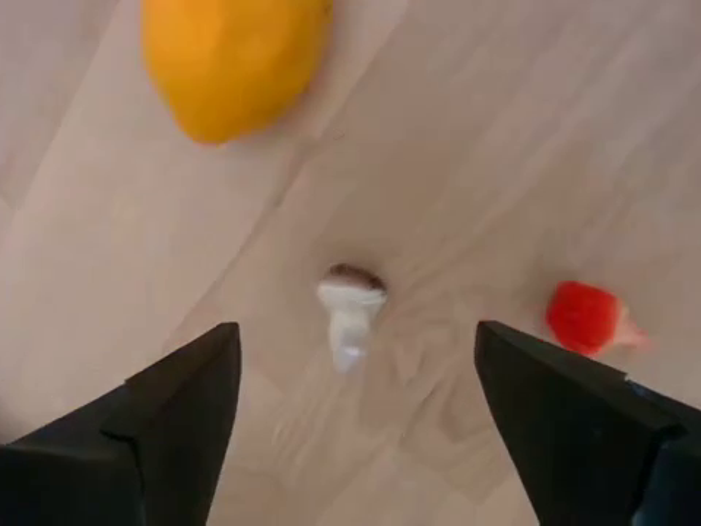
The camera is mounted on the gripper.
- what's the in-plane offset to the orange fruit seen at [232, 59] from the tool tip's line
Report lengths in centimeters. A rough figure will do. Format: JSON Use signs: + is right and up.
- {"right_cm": -3, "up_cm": 6}
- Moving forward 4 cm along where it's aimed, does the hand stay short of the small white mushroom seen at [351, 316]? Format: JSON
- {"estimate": true}
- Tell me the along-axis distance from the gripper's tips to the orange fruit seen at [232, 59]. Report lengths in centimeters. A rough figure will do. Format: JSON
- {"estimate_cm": 4}
